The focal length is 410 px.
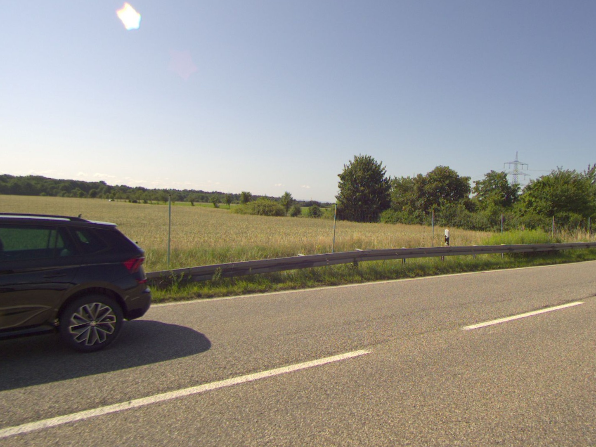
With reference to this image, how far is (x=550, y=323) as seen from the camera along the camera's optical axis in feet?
20.8

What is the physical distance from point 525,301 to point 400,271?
384cm

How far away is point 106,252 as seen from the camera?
526cm

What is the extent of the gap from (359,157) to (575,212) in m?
28.4

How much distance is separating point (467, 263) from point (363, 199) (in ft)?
156

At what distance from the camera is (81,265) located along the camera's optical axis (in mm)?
5128

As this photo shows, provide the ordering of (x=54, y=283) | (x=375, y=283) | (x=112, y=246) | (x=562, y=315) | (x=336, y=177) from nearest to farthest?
1. (x=54, y=283)
2. (x=112, y=246)
3. (x=562, y=315)
4. (x=375, y=283)
5. (x=336, y=177)

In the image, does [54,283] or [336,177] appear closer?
[54,283]

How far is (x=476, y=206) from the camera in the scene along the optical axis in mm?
44749

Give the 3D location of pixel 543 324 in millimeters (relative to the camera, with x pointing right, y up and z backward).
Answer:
(3911, -1536, -6288)

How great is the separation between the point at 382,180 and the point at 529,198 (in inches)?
791

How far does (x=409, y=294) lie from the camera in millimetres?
8739

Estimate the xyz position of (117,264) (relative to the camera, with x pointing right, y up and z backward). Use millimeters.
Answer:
(-2219, -491, -5126)

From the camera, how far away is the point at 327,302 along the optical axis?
775 centimetres

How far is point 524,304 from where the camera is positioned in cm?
771

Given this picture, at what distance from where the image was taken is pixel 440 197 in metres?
46.8

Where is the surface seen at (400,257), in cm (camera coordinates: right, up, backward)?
(326, -105, -1277)

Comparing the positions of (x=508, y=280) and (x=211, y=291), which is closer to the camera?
(x=211, y=291)

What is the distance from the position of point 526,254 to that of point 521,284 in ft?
24.7

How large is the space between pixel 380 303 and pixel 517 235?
12010mm

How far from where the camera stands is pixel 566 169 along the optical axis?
136 ft

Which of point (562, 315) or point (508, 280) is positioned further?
point (508, 280)

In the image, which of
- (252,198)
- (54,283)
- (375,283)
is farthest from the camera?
(252,198)
